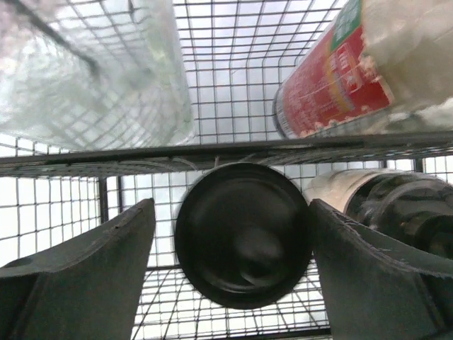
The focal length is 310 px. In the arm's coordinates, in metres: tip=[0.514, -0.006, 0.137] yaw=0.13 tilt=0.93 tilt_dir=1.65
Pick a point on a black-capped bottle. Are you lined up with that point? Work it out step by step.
Black-capped bottle: at (408, 205)
Spot straight below the gripper: (231, 209)
Error right in the image ~ 0.075 m
Error up in the image ~ 0.003 m
Image right, in the arm's axes = (cos(yaw), sin(yaw)) = (cos(0.13), sin(0.13)) = (0.992, 0.130)
Image up, in the arm's axes = (-sin(yaw), cos(yaw)) = (-0.130, 0.992)
Move = error right * image right + error up * image up = 0.075 * (0.992, 0.130) + 0.003 * (-0.130, 0.992) = (0.074, 0.013) m
New position = tip + move = (0.514, -0.006) + (0.074, 0.013) = (0.588, 0.007) m
Length of the move = sqrt(0.074**2 + 0.013**2) = 0.075 m
Lined up (within 0.02 m)? 0.075 >= 0.02, so no
